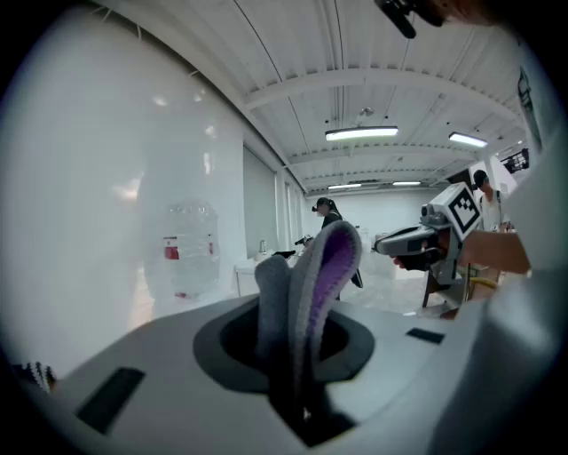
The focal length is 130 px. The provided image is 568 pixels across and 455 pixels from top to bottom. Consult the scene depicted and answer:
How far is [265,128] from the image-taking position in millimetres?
1858

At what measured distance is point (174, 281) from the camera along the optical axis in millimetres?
484

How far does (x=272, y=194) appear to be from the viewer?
2890mm

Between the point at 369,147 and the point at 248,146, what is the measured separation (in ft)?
8.77

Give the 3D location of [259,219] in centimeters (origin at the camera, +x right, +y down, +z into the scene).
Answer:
(-40.7, -12.3, 225.0)

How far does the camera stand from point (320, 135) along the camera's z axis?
2237 millimetres

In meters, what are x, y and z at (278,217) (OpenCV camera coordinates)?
(-0.119, -0.223, 2.989)

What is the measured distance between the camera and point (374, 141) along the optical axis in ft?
7.63

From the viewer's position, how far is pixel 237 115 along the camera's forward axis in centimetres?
143.5

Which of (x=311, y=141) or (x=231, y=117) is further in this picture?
(x=311, y=141)

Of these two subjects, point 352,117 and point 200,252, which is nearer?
point 200,252

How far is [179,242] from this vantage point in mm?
488

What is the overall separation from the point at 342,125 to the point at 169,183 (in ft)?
8.60

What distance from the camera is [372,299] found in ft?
5.29

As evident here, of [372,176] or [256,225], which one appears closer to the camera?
[256,225]

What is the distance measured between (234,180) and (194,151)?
0.55 m

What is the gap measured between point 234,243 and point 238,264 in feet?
0.73
